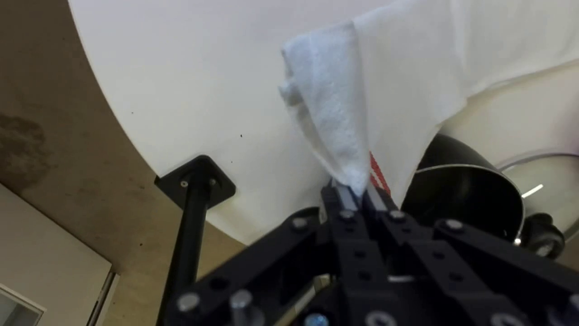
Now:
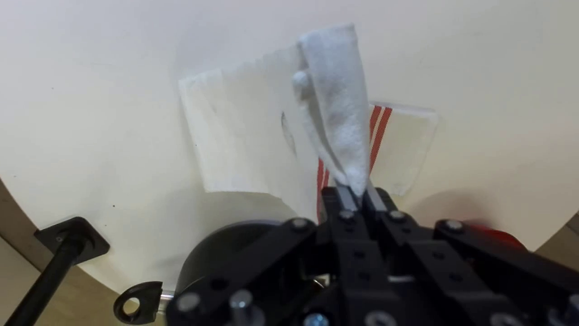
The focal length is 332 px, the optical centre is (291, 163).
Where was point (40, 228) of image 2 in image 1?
[159, 175]
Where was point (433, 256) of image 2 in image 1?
on the gripper
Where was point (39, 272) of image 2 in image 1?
[109, 263]
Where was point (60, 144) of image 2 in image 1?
[182, 61]
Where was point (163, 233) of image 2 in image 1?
[294, 164]
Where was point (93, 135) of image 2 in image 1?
[219, 44]
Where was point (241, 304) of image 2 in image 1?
on the gripper
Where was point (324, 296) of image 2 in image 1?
on the gripper
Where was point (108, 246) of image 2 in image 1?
[234, 188]
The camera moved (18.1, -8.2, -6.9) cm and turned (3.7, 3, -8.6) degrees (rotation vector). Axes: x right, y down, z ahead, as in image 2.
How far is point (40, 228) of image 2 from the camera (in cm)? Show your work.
Match in image 1: (159, 175)
Lens distortion: small
Corrected for the turn = (159, 175) rotated by (-3.7, -3, 8.6) degrees = (136, 175)
Parallax in x = 136 − 40 = 96 px
Pixels from centre = 136 − 291 = -155 px
Depth = (focal length × move right − pixels from centre × move ahead) / parallax = (332 × 18.1 − (-155) × (-6.9)) / 96 = (6009.2 − 1069.5) / 96 = 4939.7 / 96 = 51.5 cm
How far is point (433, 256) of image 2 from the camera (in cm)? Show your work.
Match in image 1: it moves with the camera, so can't triangulate
Depth by eye ≈ 9.7 cm
